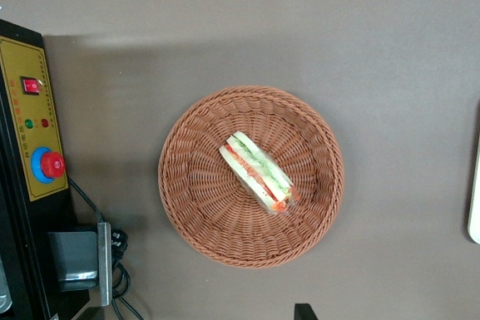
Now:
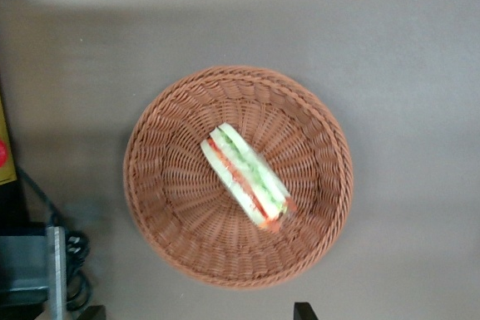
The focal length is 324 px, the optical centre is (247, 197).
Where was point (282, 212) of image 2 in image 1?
[288, 197]
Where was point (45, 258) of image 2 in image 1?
[95, 250]
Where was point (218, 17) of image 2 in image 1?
[228, 48]
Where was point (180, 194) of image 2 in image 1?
[203, 192]
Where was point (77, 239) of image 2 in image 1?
[118, 235]
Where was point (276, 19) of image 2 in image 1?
[274, 48]
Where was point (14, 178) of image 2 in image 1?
[67, 186]
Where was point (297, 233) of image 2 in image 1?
[301, 220]
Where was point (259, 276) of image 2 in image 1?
[272, 256]
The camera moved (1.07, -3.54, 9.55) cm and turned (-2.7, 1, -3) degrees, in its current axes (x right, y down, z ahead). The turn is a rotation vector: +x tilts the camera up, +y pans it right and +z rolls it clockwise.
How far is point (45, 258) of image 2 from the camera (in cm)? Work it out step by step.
In image 1: (95, 250)
Lens distortion: small
Without the rotation = (95, 250) rotated by (2.7, -1, 3) degrees = (87, 227)
Parallax in x = 87 − 45 = 42 px
Pixels from centre = 87 − 247 = -160 px
Depth = (focal length × move right − pixels from centre × move ahead) / parallax = (324 × 1.07 − (-160) × 9.55) / 42 = (346.68 − (-1528)) / 42 = 1874.68 / 42 = 44.6 cm
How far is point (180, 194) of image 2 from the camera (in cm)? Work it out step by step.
In image 1: (203, 192)
Lens distortion: small
Without the rotation = (203, 192) rotated by (2.7, -1, 3) degrees = (198, 174)
Parallax in y = 174 − 194 = -20 px
Pixels from centre = 174 − 197 = -23 px
Depth = (focal length × move down − pixels from centre × move ahead) / parallax = (324 × (-3.54) − (-23) × 9.55) / (-20) = (-1146.96 − (-219.65)) / (-20) = -927.31 / (-20) = 46.4 cm
